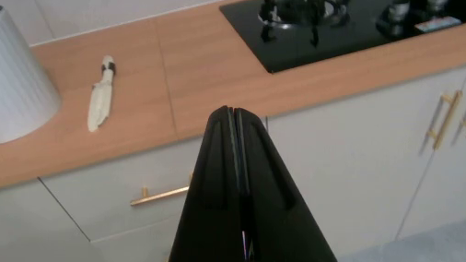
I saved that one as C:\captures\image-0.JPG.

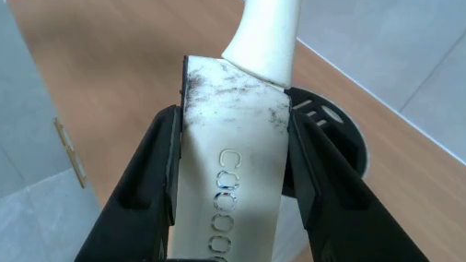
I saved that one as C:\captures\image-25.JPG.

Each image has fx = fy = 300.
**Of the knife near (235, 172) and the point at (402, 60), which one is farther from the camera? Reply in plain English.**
I'd go with the point at (402, 60).

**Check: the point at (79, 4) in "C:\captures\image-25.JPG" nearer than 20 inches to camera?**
no

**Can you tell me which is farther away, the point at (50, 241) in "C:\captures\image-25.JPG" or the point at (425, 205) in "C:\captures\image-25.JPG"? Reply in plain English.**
Farther: the point at (50, 241) in "C:\captures\image-25.JPG"

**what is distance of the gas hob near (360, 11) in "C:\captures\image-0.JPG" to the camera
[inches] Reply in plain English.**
27.0 inches from the camera.

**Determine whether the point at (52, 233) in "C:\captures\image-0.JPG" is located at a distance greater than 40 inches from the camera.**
no

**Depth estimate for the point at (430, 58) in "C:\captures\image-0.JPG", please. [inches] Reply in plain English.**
About 20.5 inches.

